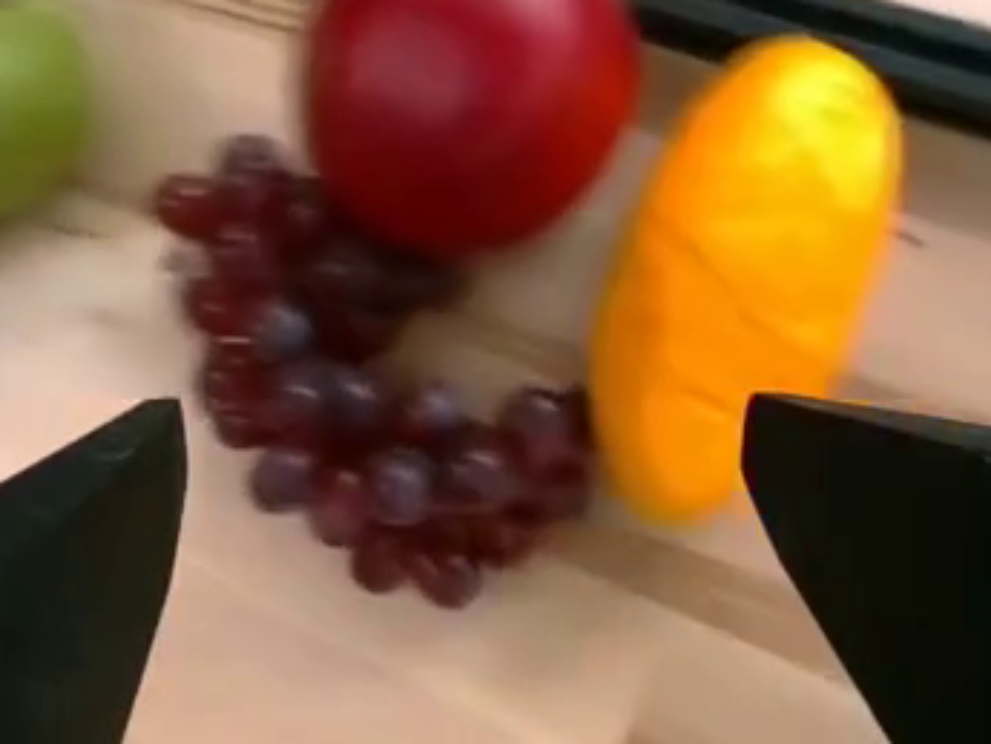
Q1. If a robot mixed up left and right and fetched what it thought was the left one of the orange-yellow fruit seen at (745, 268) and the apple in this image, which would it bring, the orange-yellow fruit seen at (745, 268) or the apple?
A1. the orange-yellow fruit

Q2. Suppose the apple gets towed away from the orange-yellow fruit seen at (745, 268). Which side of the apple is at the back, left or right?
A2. right

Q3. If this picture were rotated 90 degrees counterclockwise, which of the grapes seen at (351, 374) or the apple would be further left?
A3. the apple

